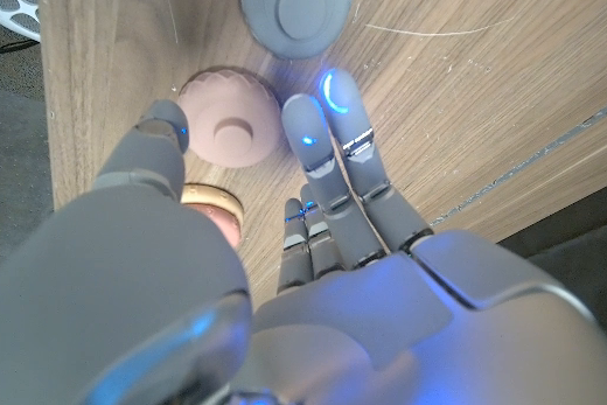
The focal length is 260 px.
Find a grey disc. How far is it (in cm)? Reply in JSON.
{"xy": [293, 18], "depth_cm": 13.5}
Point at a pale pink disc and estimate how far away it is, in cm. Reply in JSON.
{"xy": [232, 116], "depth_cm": 18.2}
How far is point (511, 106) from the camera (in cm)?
25.7
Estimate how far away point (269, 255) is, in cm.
39.7
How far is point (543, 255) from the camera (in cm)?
51.3
